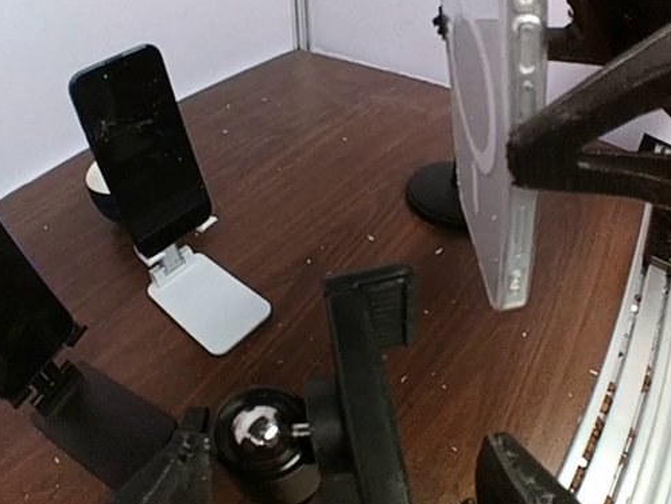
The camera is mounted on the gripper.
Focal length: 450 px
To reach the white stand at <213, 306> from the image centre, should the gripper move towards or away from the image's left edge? towards
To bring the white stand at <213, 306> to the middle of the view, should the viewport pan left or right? left
